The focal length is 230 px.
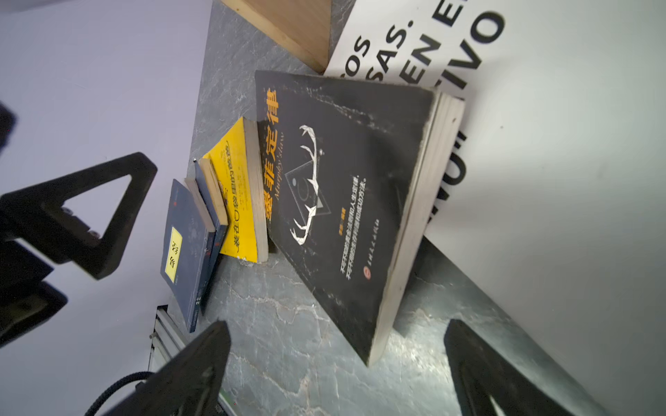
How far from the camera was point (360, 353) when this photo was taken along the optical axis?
144mm

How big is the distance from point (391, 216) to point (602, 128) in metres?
0.08

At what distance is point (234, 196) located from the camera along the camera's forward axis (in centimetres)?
28.9

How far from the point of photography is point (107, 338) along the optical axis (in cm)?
45.7

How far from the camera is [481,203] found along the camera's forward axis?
0.333 ft

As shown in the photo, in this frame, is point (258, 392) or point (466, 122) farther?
point (258, 392)

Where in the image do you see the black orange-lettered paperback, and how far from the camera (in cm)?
(346, 187), 13.2 cm

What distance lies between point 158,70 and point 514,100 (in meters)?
0.64

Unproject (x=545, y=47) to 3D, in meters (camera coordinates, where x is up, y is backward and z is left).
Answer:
(0.057, -0.093, -0.083)

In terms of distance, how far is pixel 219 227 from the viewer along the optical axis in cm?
29.4

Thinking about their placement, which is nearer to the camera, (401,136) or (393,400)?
(401,136)

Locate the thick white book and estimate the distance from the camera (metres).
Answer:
[558,144], 0.087 metres

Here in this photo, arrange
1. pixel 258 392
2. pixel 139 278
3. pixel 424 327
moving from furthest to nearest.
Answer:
pixel 139 278 > pixel 258 392 > pixel 424 327

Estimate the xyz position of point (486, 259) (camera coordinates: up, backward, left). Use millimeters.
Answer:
(-23, -98, -63)

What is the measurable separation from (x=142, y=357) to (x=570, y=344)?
71.4 centimetres

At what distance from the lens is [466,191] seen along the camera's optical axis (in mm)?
106

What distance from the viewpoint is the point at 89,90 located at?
16.55 inches

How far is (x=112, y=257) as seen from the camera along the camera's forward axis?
0.15 meters

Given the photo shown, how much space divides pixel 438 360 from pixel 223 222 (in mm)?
263
